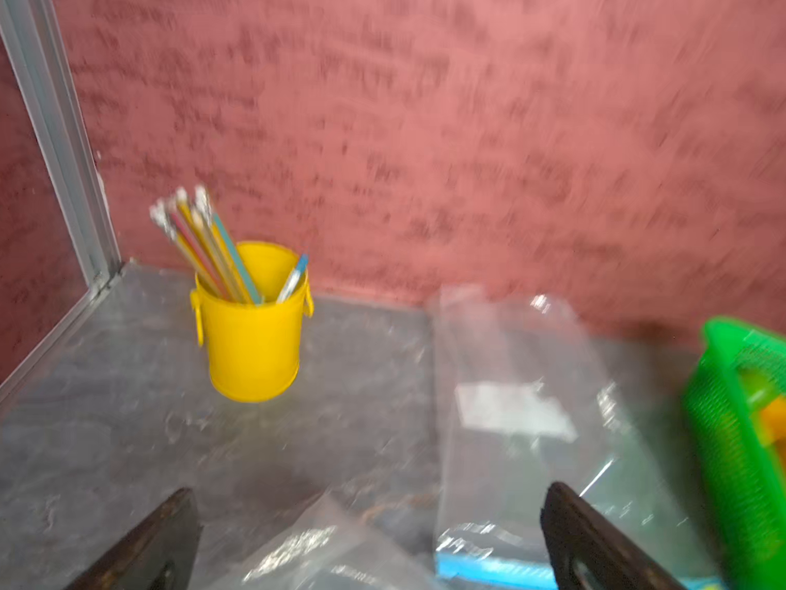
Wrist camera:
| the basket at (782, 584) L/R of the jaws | right |
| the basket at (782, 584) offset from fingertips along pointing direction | 3.3 inches |
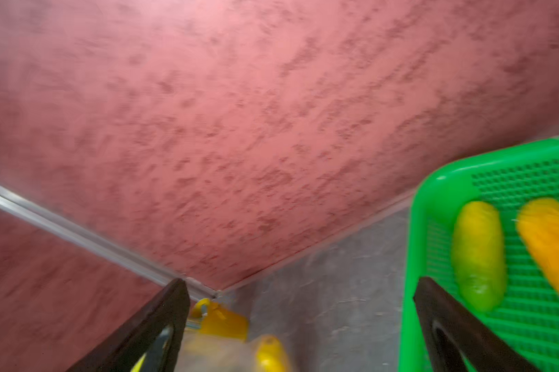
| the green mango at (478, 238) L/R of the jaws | right |
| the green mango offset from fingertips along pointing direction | 5.6 inches |
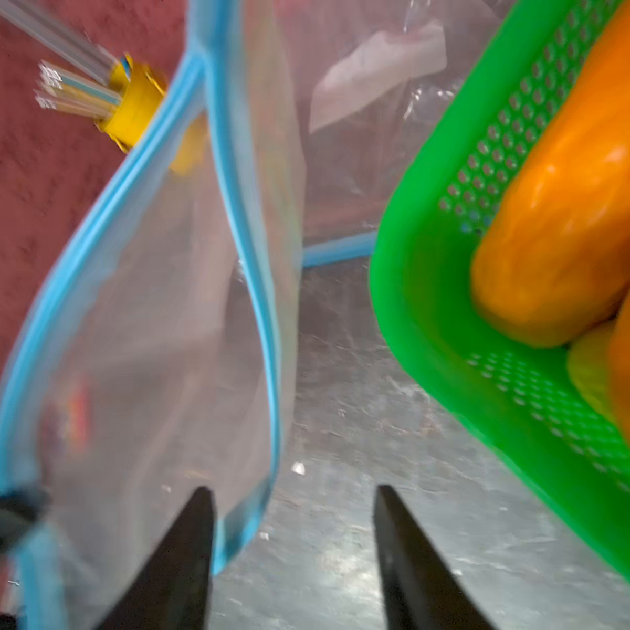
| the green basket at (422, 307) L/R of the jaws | right |
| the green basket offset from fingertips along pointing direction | 3.4 inches |
